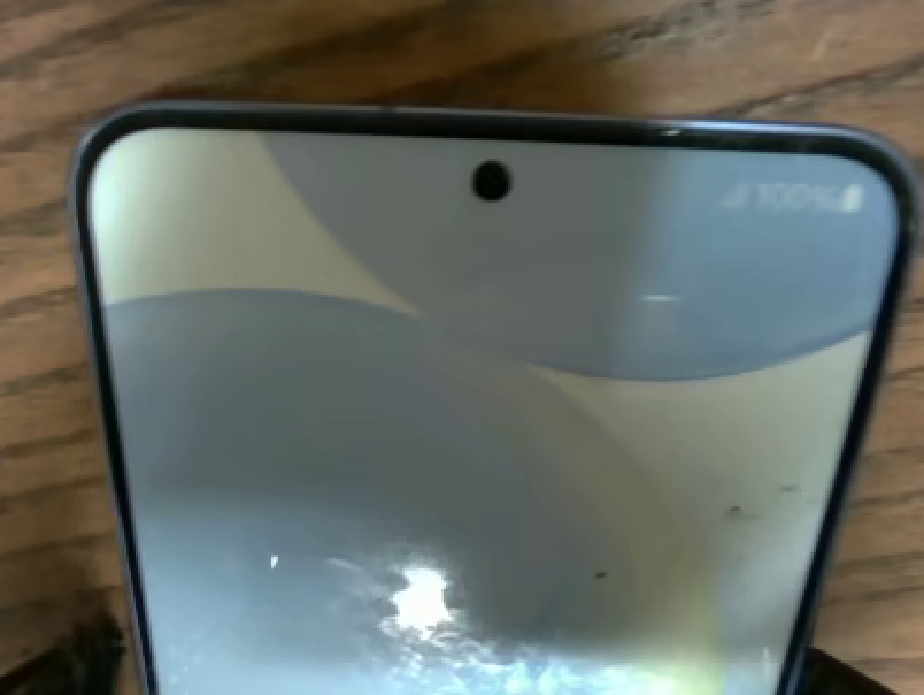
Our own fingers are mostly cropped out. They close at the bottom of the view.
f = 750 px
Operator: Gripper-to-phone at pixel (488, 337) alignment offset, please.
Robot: It needs 5 millimetres right and 47 millimetres up.
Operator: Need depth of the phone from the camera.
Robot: 74 millimetres or so.
